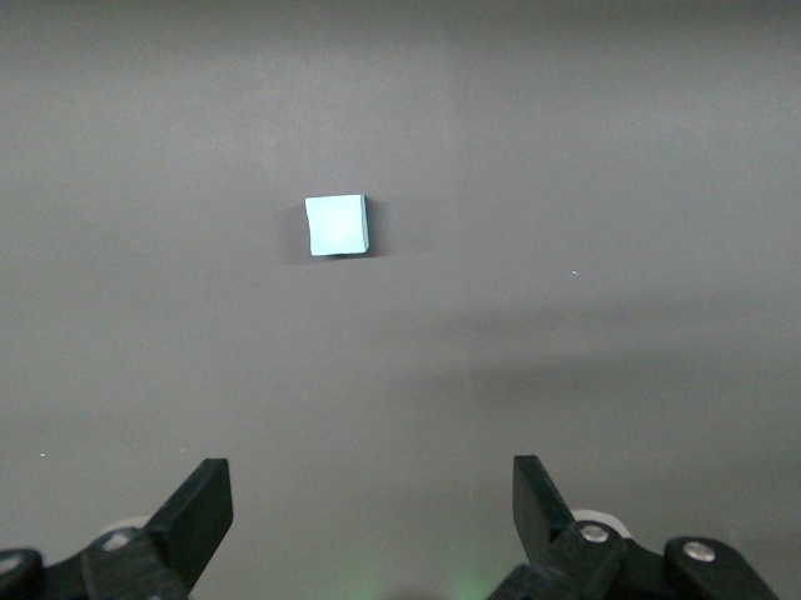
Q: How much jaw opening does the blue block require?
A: 61 millimetres
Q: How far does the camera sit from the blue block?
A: 522 millimetres
